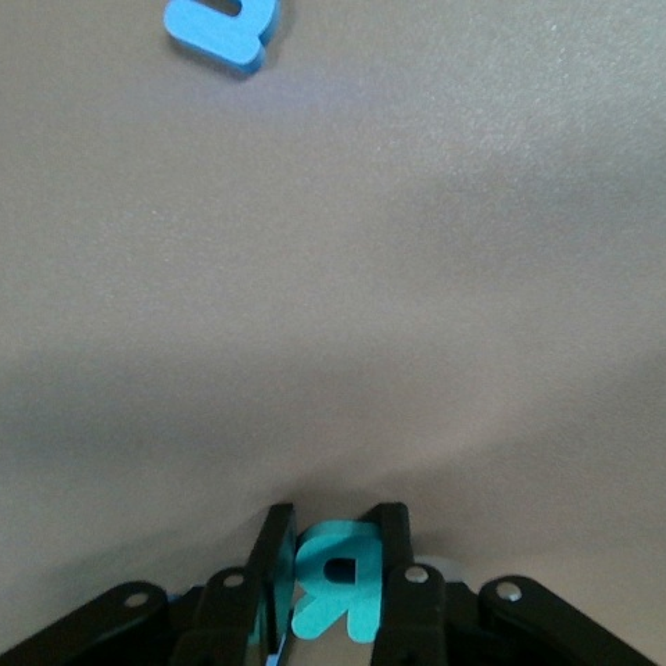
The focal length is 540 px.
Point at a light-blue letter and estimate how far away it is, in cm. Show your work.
Location: (233, 40)
Edges: (172, 36), (271, 36)
Size in the image = 271 - 172 = 99 px
Physical size: about 2.4 cm
Distance = focal length * physical size / size in the image = 540 * 2.4 / 99 = 13.1 cm
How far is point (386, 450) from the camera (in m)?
0.15
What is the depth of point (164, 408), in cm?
15.3
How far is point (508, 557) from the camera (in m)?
0.16
